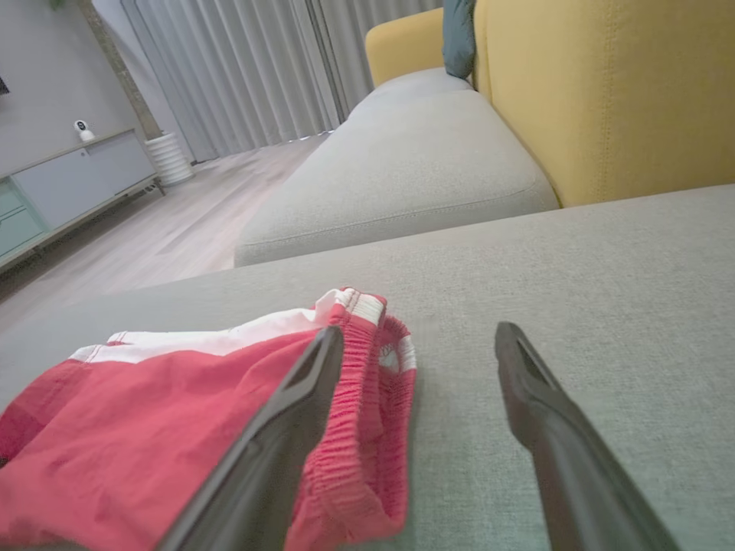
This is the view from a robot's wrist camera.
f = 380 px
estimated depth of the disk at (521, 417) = not in the image
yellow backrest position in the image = (674, 83)
